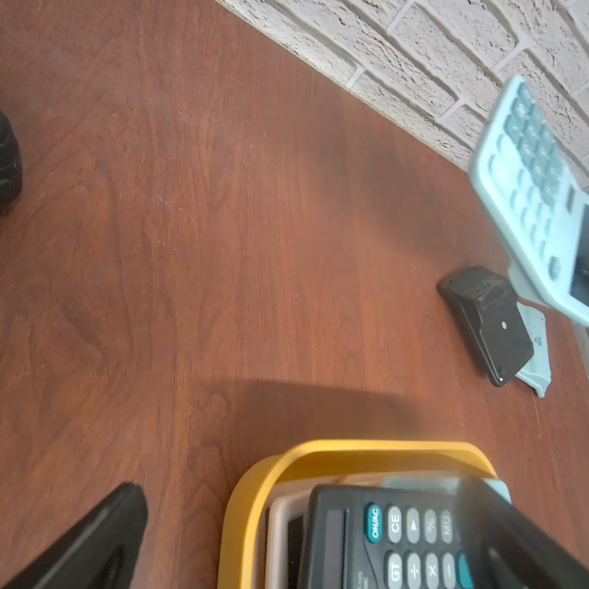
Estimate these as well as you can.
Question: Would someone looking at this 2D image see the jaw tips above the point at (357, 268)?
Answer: No.

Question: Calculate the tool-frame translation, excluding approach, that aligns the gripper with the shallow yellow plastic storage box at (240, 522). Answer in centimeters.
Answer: 3.4 cm left, 9.1 cm down.

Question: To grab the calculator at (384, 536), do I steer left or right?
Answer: Right.

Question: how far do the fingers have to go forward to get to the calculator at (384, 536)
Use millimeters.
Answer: About 45 mm.

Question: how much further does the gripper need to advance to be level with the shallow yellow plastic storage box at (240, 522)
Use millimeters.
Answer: About 47 mm.

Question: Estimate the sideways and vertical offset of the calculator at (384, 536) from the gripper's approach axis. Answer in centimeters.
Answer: 4.4 cm right, 10.0 cm down.

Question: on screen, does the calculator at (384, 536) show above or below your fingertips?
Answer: Below.

